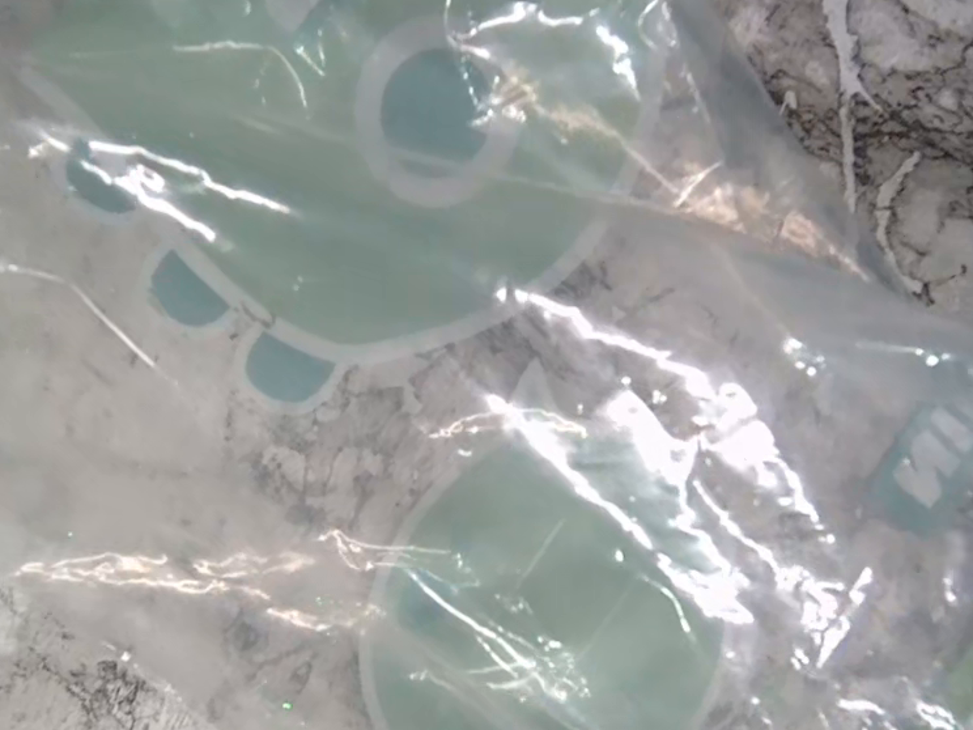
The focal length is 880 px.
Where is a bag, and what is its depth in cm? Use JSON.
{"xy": [449, 369], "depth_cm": 23.9}
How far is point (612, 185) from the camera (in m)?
0.241
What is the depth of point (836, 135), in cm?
24.8
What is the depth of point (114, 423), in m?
0.230
